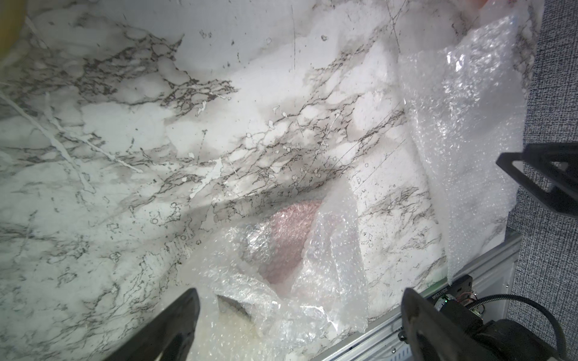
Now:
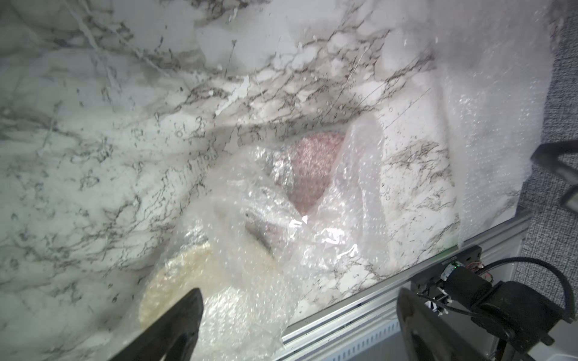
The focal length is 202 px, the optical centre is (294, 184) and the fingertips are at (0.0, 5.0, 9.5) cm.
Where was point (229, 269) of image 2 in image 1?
[203, 356]
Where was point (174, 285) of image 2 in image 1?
out of view
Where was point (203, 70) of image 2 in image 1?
[175, 161]
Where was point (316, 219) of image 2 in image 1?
[291, 296]
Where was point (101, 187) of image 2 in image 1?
[79, 281]
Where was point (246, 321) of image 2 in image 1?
out of view
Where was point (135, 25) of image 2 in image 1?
[106, 132]
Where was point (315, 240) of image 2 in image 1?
[291, 317]
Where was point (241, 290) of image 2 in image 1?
out of view
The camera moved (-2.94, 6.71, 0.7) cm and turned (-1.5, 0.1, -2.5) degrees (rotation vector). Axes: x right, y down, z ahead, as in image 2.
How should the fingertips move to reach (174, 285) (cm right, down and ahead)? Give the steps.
Same point in image 1: out of view, so can't triangulate
Depth by eye: about 20.0 cm
Right of the camera: about -12.0 cm
Down from the camera: about 9.4 cm
From the fingertips = (right, down, depth) - fingertips = (-12.0, 9.4, 20.0) - (0.0, 5.0, 9.5) = (-12.0, 4.4, 10.5) cm
Between the fingers? no
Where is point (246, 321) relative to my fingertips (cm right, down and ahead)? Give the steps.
Same point in image 1: out of view, so can't triangulate
Depth by eye: about 20.8 cm
Right of the camera: about -5.0 cm
Down from the camera: about 13.2 cm
From the fingertips = (right, down, depth) - fingertips = (-5.0, 13.2, 20.8) - (0.0, 5.0, 9.5) = (-5.0, 8.2, 11.3) cm
Between the fingers? no
